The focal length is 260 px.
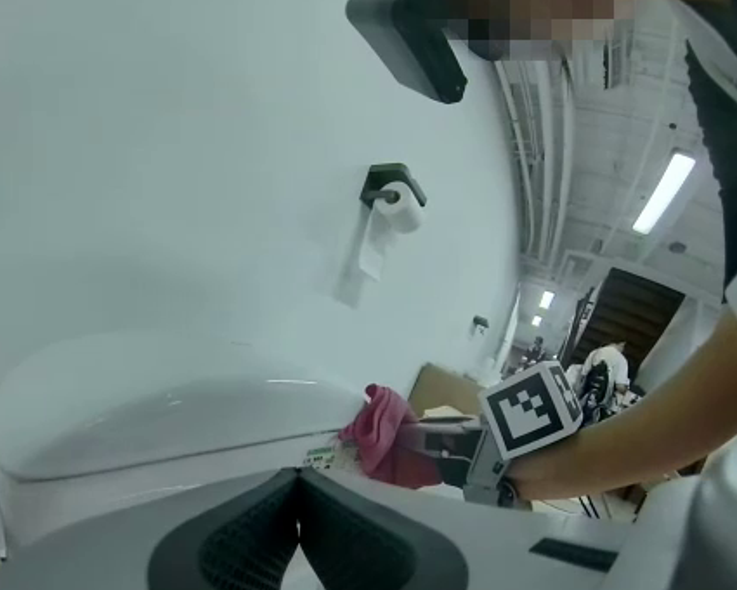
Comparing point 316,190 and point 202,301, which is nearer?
point 202,301

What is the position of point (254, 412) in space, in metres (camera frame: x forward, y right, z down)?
(0.164, -0.080, 0.084)

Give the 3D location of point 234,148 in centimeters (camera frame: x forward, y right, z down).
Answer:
(37.9, -20.4, -25.3)

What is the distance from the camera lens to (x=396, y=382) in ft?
3.693

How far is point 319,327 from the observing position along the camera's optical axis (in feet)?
2.087

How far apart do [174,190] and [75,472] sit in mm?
383

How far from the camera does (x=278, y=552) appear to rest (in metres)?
0.065

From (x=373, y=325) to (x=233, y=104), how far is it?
2.228 ft

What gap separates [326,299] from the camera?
2.086 ft

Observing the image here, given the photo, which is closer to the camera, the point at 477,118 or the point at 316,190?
the point at 316,190

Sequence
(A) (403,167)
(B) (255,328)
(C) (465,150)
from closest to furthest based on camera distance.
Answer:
(B) (255,328), (A) (403,167), (C) (465,150)

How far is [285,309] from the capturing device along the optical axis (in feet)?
1.749

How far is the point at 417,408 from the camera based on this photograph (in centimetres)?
127.7

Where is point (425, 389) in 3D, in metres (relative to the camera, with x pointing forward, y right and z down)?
(1.294, 0.300, 0.462)

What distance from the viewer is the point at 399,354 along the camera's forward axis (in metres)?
1.076

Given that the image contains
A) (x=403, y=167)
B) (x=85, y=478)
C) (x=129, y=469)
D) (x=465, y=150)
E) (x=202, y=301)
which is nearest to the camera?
(x=85, y=478)

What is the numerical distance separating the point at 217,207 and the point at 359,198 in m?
0.373

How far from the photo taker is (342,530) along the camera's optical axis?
0.210ft

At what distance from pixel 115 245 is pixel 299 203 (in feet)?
1.126

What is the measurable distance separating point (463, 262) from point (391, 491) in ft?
5.043

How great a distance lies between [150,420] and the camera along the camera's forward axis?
0.098m

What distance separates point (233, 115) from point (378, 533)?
1.718 feet

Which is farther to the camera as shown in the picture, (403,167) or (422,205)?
(422,205)
